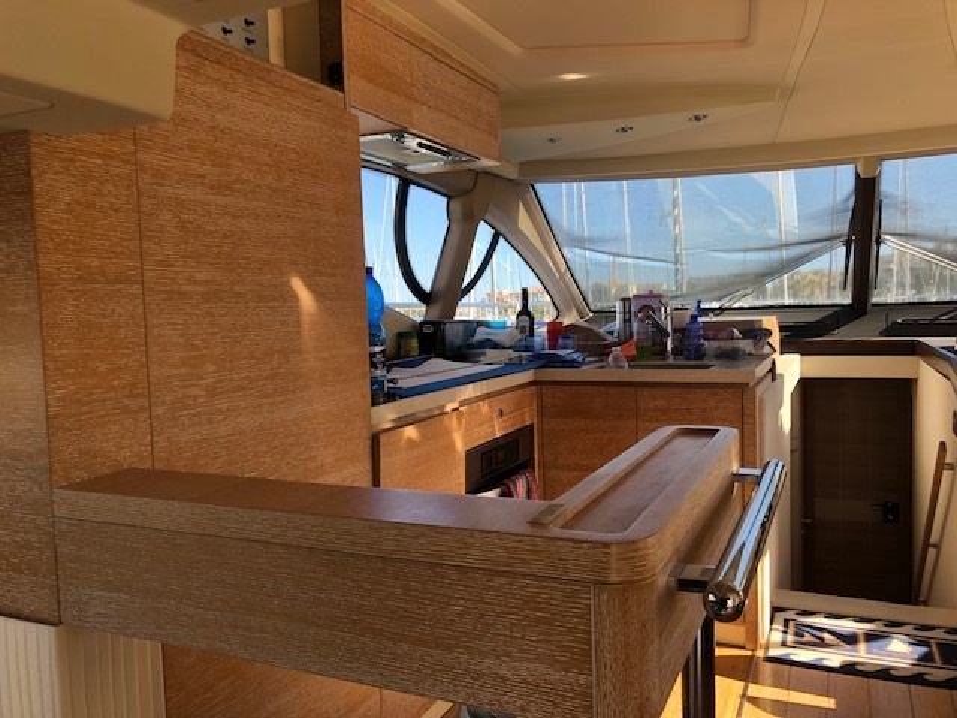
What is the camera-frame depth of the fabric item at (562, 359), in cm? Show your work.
Opposite edges: (533, 357), (586, 357)
Real size parallel to the image plane ≈ 21.0 cm
Apparent size = 586 − 533 = 53 px
Focal length ≈ 770 px
Distance from the camera = focal length × real size ÷ apparent size = 770 × 21.0 ÷ 53 = 305.1 cm
